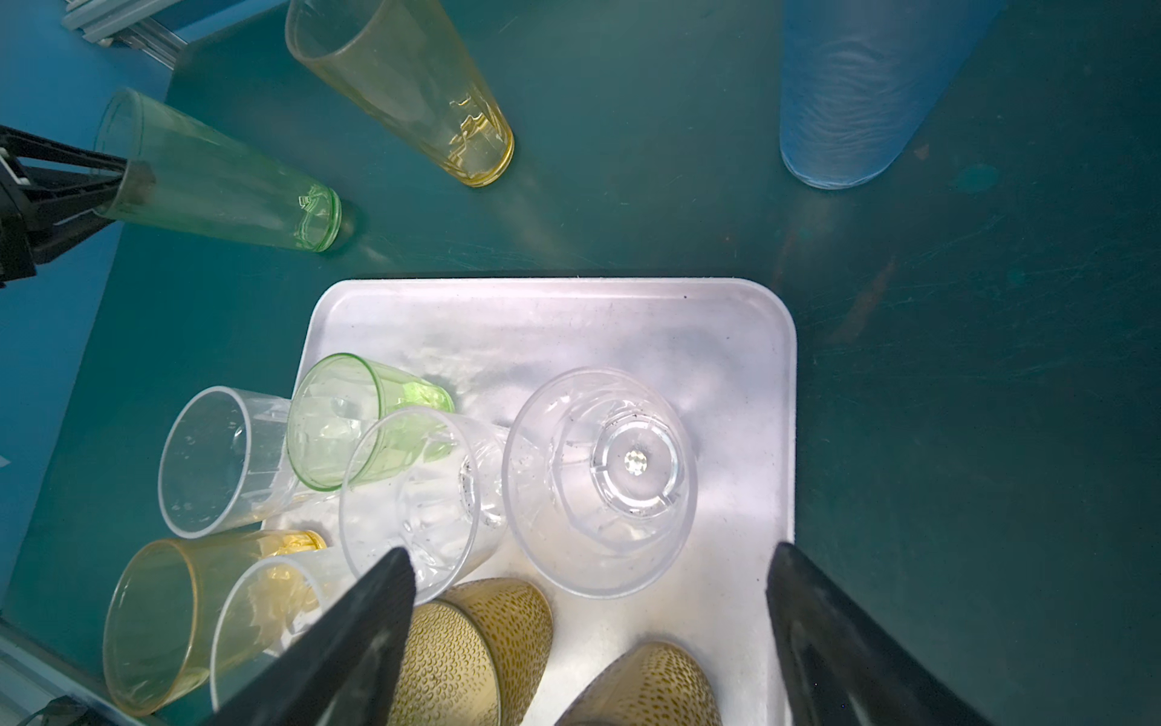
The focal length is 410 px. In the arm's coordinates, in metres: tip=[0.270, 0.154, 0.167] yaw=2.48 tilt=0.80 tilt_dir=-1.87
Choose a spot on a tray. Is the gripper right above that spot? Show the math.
Tray: at (703, 336)
Going straight down, the gripper lands at: (672, 513)
Offset right in the image: about 0.024 m
Offset up in the image: about 0.096 m
Image right, in the arm's axes = (cos(yaw), sin(yaw)) = (cos(2.48), sin(2.48)) = (-0.789, 0.614)
Image up, in the arm's axes = (-sin(yaw), cos(yaw)) = (-0.614, -0.789)
Move = offset right * image right + offset up * image up = 0.024 * (-0.789, 0.614) + 0.096 * (-0.614, -0.789) = (-0.078, -0.061) m
Goal = tip + move = (0.270, 0.154) + (-0.078, -0.061) = (0.192, 0.093) m
Length of the move = sqrt((-0.078)^2 + (-0.061)^2) = 0.099 m
Lined up (within 0.02 m)? 0.099 >= 0.02, so no
